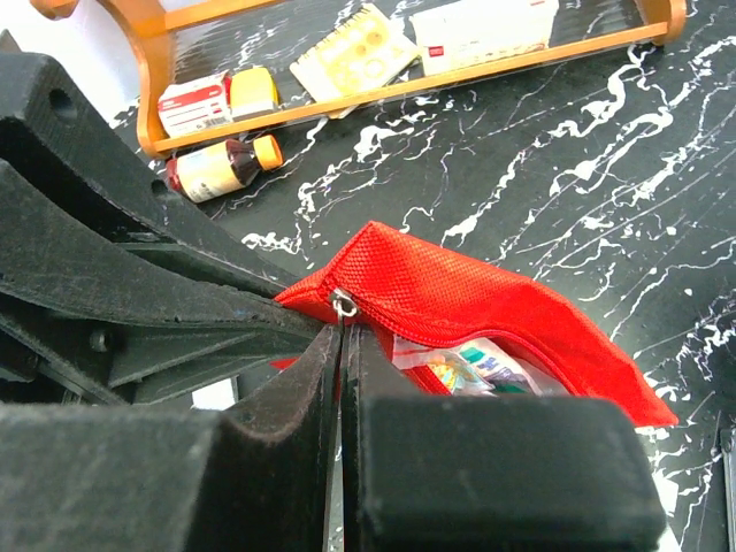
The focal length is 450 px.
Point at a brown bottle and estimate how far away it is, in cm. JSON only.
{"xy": [213, 171], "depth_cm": 39.8}
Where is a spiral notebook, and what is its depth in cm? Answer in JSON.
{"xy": [363, 54], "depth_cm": 43.4}
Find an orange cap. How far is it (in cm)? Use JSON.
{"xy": [267, 148], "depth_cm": 40.2}
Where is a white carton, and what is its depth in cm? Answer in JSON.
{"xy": [466, 33], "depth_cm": 37.0}
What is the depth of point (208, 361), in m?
0.161
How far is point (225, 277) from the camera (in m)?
0.138
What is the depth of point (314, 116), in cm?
44.0
